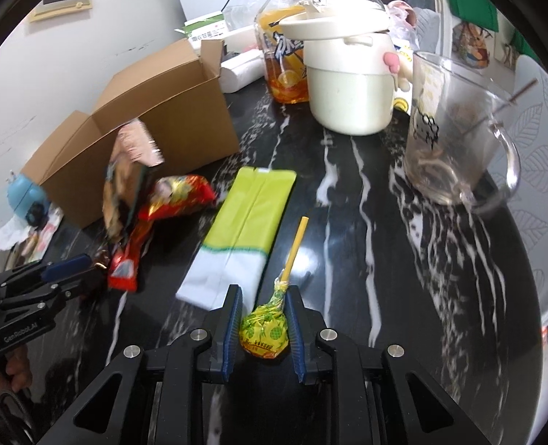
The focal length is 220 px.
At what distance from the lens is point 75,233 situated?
0.210 m

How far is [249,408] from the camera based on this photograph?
3.62 inches

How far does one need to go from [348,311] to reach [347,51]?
19.4 cm

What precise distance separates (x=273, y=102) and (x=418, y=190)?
243 mm

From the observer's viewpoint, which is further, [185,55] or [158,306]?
[185,55]

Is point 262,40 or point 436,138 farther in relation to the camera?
point 262,40

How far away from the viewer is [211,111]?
0.609 ft

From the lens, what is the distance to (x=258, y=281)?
13.5cm

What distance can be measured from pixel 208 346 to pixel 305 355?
3.5 cm

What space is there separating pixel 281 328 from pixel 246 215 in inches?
3.54

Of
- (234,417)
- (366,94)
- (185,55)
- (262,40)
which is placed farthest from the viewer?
(185,55)

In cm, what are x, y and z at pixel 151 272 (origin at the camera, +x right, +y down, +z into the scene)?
(-9.8, 3.9, 15.7)

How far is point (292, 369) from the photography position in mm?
104

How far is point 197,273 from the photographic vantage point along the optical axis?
141mm

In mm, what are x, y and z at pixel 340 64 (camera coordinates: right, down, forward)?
(58, -136, 151)

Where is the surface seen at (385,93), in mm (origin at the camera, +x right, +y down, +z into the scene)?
(108, -126, 171)

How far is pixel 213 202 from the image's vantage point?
0.630ft

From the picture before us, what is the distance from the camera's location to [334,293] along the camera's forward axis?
0.420ft

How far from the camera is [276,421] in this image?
0.281 ft

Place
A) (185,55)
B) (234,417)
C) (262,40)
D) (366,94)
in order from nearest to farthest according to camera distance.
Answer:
(234,417), (366,94), (262,40), (185,55)

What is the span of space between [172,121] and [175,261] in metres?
0.125

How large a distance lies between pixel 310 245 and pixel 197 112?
153mm

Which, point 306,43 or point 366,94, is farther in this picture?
point 366,94
